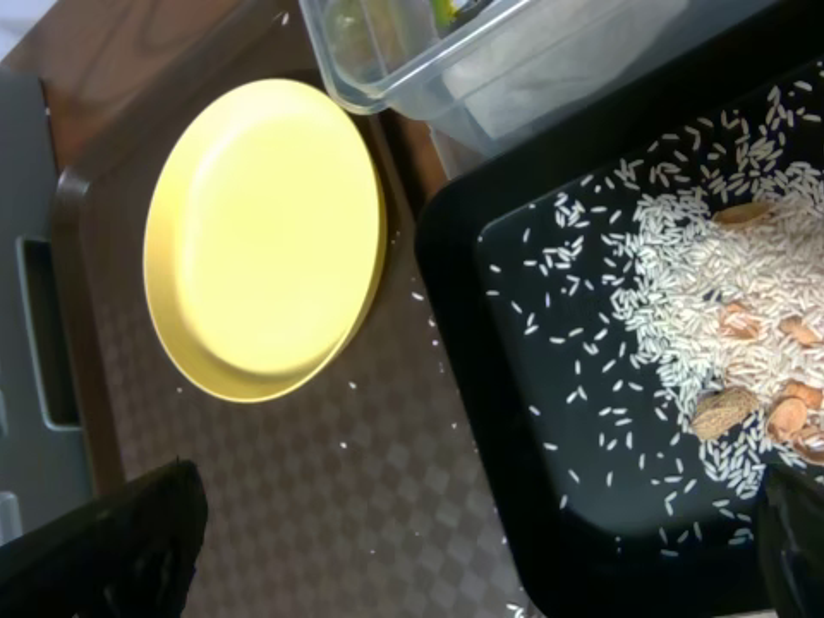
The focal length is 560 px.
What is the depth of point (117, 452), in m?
0.39
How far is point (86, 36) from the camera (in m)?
0.44
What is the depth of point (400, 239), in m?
0.29
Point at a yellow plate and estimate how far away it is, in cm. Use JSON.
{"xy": [265, 229], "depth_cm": 33.2}
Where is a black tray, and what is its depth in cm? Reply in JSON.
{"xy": [598, 572], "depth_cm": 23.8}
